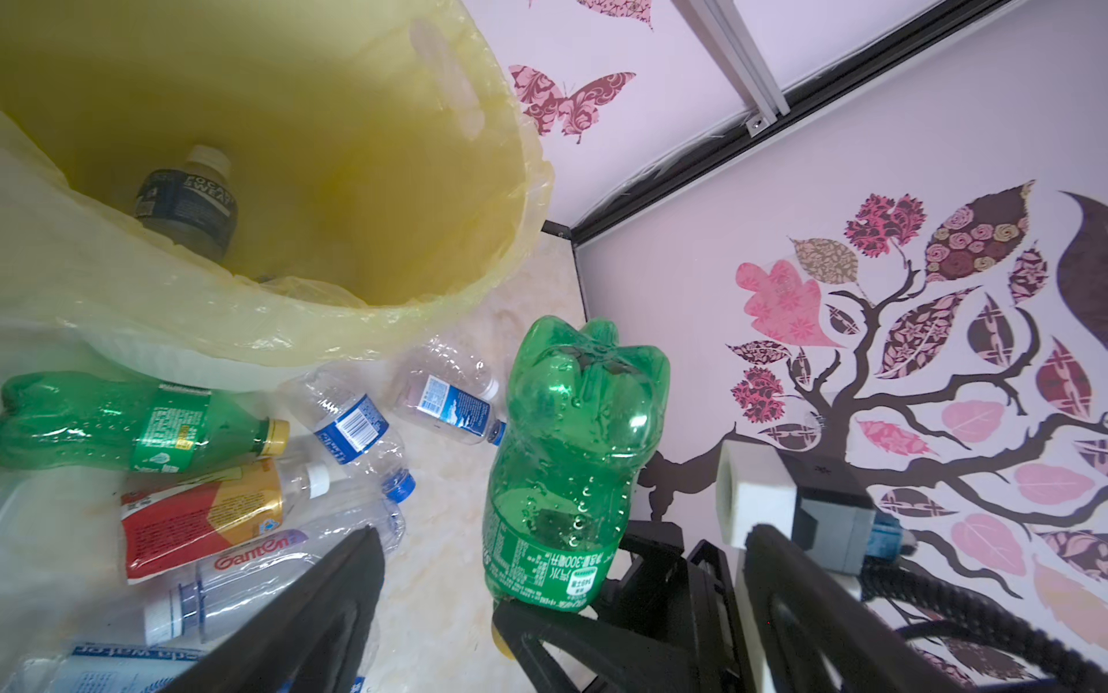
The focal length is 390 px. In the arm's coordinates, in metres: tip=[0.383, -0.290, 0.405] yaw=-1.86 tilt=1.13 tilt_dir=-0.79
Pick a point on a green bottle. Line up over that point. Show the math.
Green bottle: pixel (586, 388)
Spot straight below the gripper: (252, 541)
Offset right in the picture ≈ 0.021 m
Offset up in the picture ≈ 0.045 m
Picture right, in the arm's axes = (cos(yaw), sin(yaw)) = (cos(-1.86), sin(-1.86)) = (-0.285, -0.958)
Picture up, in the arm's axes = (-sin(yaw), cos(yaw)) = (0.958, -0.285)
Move = offset right × picture right + offset up × picture up = 0.021 × (-0.285, -0.958) + 0.045 × (0.958, -0.285) = (0.037, -0.033) m
New position = tip + move = (0.383, -0.290) + (0.037, -0.033) = (0.420, -0.323) m
Distance to move = √(0.037² + (-0.033)²) = 0.050 m
Lined up before the move (within 0.02 m)? 0.050 ≥ 0.02, so no
